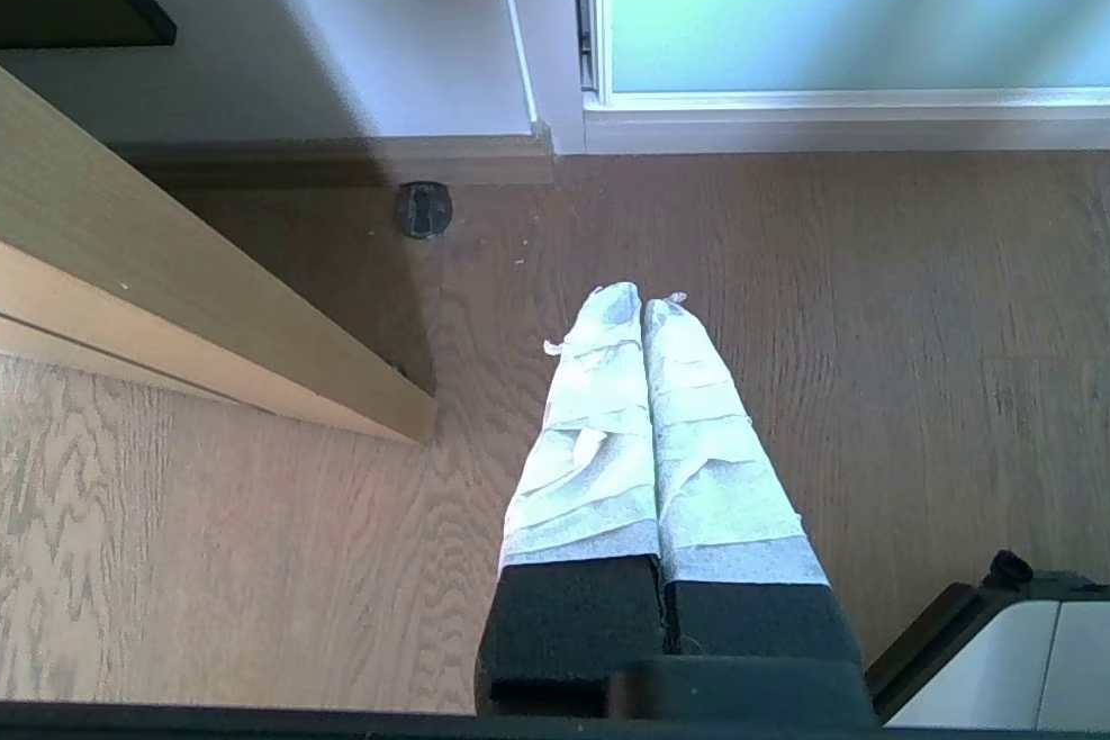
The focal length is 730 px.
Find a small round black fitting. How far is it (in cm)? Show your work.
Position in the image: (423, 207)
Edge pixels: (395, 210), (452, 210)
Span in pixels = 452 - 395 = 57 px
Actual span ~ 6.0 cm
Distance = focal length * actual span / span in pixels = 730 * 6.0 / 57 = 76.8 cm
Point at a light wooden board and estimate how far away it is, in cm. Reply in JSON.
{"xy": [70, 258], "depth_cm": 23.2}
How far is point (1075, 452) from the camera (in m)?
0.677
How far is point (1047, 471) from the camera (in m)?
0.674
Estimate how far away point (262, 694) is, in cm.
65.5
